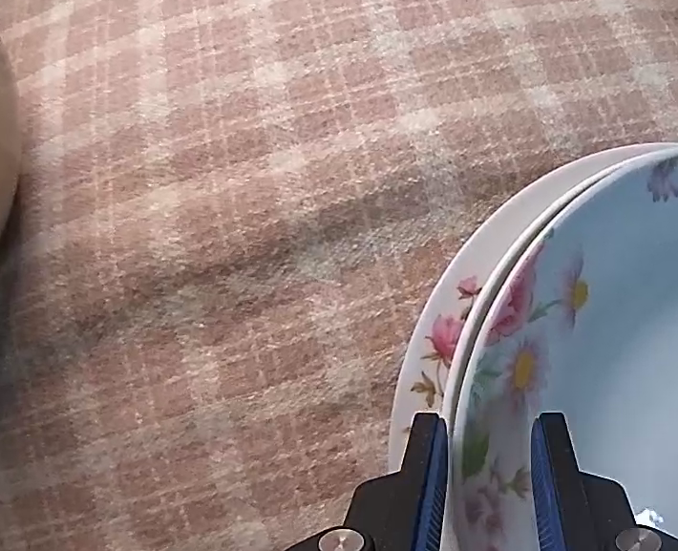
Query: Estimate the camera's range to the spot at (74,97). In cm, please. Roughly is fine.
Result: ~22 cm
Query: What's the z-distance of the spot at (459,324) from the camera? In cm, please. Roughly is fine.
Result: ~16 cm
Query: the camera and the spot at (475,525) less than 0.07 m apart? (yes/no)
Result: no
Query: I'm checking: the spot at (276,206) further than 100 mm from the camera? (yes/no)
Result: yes
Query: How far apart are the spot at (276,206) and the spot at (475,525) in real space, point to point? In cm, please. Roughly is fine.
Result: ~12 cm
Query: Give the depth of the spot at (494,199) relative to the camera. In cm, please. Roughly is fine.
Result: ~19 cm
